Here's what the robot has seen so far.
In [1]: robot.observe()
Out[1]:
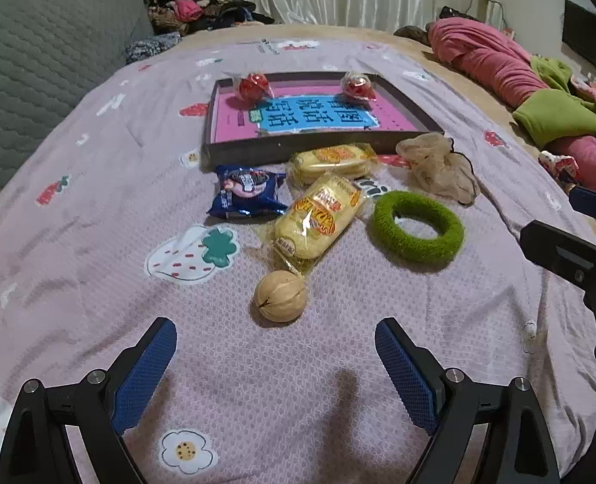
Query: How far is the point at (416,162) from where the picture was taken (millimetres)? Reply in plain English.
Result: Looking through the camera, the point at (416,162) is about 245 millimetres away.
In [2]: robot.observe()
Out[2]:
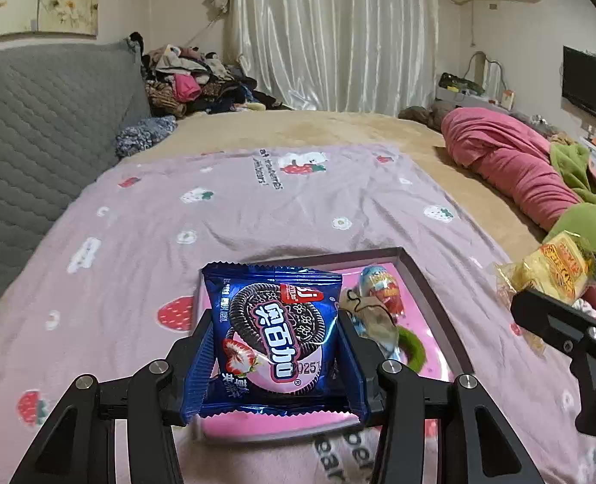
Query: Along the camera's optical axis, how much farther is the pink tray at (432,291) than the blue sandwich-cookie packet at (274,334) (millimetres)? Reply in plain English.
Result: In this image, the pink tray at (432,291) is behind the blue sandwich-cookie packet at (274,334) by roughly 225 millimetres.
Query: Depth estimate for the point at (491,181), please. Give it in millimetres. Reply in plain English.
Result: The camera sees the point at (491,181) at a depth of 689 millimetres.
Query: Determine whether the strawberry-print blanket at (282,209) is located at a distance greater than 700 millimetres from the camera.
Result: no
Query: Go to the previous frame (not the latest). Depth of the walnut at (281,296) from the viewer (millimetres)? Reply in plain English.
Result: By my estimate, the walnut at (281,296) is 158 millimetres from the camera.
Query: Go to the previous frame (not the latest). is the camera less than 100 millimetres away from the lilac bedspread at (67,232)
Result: no
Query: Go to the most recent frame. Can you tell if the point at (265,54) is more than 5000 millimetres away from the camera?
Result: no
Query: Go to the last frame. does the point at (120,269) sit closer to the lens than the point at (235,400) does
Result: no
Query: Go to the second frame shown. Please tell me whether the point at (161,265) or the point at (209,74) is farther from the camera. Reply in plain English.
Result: Between the point at (161,265) and the point at (209,74), the one lying at greater depth is the point at (209,74).
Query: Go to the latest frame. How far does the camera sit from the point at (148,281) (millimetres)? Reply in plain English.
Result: The picture puts the point at (148,281) at a depth of 350 millimetres.
